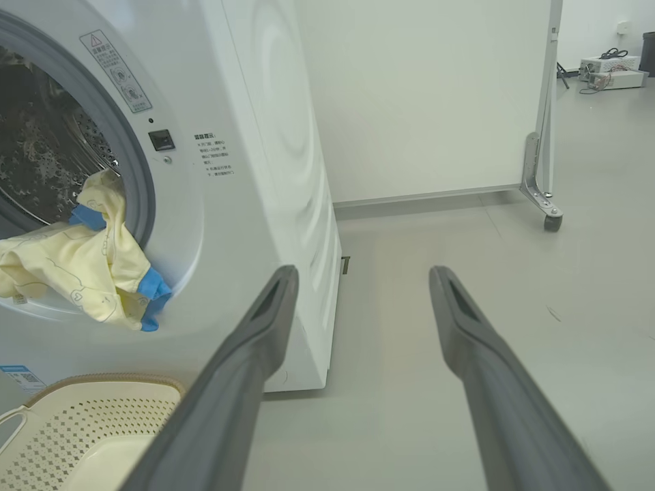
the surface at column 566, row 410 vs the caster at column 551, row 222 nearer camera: The surface at column 566, row 410
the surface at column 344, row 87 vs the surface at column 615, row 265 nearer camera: The surface at column 615, row 265
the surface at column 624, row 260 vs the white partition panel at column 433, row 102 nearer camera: The surface at column 624, row 260
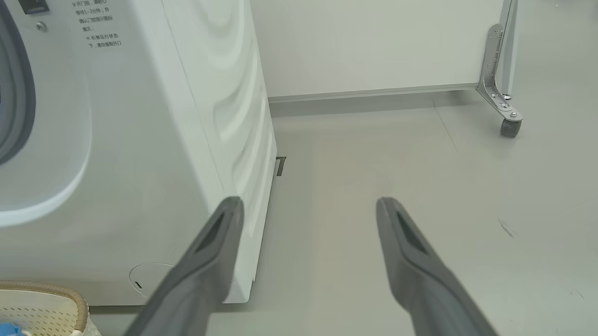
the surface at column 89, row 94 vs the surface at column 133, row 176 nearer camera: The surface at column 89, row 94
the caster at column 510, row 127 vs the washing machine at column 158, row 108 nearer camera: The washing machine
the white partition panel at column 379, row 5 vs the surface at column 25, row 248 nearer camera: The surface at column 25, row 248
